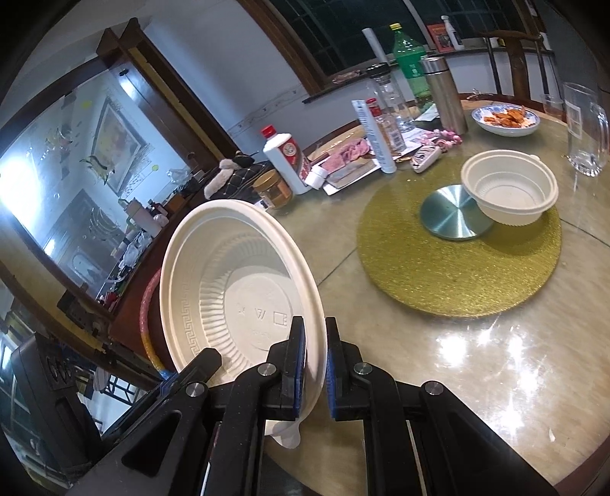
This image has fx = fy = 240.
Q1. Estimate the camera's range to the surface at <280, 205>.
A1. roughly 564 mm

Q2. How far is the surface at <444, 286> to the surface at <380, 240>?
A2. roughly 127 mm

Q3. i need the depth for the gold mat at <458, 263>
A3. roughly 246 mm

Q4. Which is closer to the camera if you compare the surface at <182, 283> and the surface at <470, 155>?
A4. the surface at <182, 283>

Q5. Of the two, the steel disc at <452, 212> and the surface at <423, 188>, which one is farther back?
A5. the surface at <423, 188>

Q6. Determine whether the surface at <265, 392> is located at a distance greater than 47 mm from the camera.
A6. yes

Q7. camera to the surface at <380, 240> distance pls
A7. roughly 340 mm

